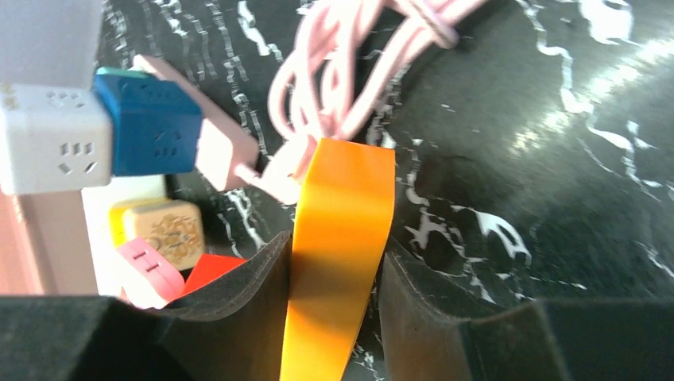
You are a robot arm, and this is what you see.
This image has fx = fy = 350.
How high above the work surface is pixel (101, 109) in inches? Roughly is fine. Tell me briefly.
It's 4 inches up.
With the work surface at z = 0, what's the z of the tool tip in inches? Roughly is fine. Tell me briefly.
I'd estimate 2 inches.
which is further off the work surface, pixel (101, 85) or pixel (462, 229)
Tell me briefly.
Pixel (101, 85) is higher.
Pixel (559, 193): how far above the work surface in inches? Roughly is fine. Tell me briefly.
It's 0 inches up.
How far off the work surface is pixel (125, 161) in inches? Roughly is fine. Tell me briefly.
It's 3 inches up.
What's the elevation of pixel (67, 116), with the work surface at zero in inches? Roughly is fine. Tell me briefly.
It's 4 inches up.
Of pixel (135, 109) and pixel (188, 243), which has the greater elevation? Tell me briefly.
It's pixel (135, 109).
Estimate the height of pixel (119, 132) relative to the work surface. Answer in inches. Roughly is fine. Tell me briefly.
Its height is 3 inches.
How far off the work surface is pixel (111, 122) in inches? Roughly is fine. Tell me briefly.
Its height is 3 inches.
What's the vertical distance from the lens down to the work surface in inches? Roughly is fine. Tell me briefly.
It's 6 inches up.
